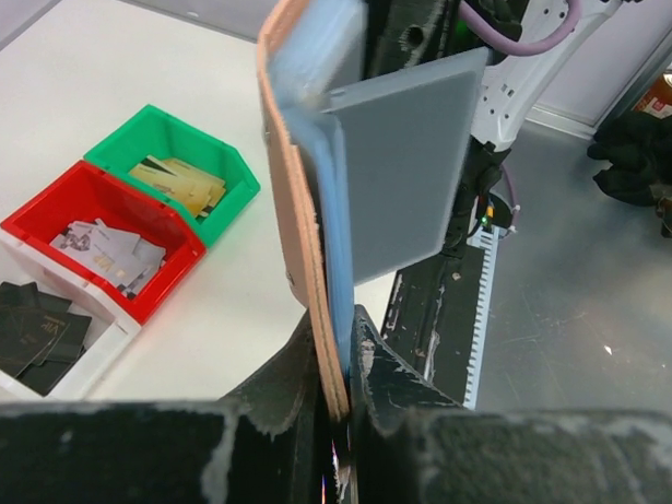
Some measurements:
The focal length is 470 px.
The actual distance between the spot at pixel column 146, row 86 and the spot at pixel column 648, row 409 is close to eighty-six centimetres.
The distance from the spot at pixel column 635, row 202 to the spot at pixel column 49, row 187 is eighty-six centimetres.
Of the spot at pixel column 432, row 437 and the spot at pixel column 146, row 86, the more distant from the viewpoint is the spot at pixel column 146, row 86.
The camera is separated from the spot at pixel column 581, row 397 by fifty-eight centimetres.
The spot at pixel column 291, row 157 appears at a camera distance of ten centimetres.
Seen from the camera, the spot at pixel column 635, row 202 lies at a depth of seventy-eight centimetres.
